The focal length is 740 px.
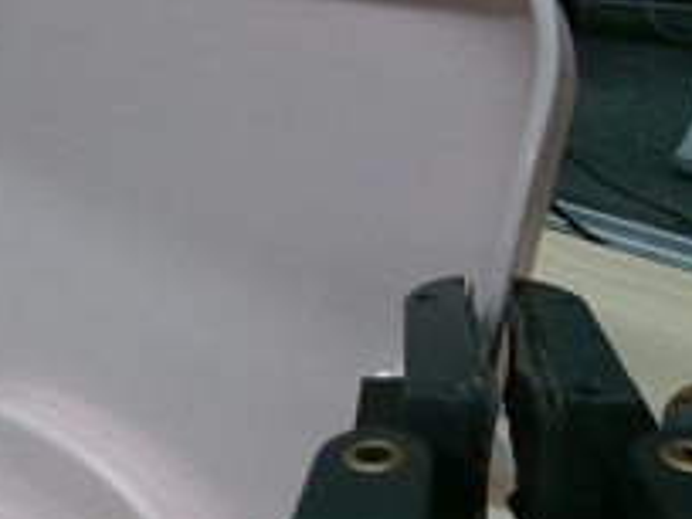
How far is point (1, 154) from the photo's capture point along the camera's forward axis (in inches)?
9.22

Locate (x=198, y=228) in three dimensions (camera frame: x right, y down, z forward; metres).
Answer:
(-0.038, -0.008, 0.196)

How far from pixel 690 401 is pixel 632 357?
32 millimetres

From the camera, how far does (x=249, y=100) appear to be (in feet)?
0.61

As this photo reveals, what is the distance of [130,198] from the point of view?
0.21m

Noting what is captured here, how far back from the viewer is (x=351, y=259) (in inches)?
6.77

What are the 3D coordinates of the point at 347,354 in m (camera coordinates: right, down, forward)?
(0.001, 0.022, 0.170)

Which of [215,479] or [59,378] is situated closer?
[215,479]

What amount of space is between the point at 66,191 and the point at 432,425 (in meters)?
0.17

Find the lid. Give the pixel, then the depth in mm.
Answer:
(164,178), 202 mm

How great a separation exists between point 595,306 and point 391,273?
0.728 ft

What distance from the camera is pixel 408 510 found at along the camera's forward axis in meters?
0.06

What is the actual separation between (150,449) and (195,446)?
0.048 ft

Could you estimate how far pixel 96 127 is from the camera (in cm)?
21.5

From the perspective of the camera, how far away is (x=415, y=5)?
160 mm

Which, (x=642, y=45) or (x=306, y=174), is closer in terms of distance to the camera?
(x=306, y=174)

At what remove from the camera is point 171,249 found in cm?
20.1

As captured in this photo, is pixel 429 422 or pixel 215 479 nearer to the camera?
pixel 429 422
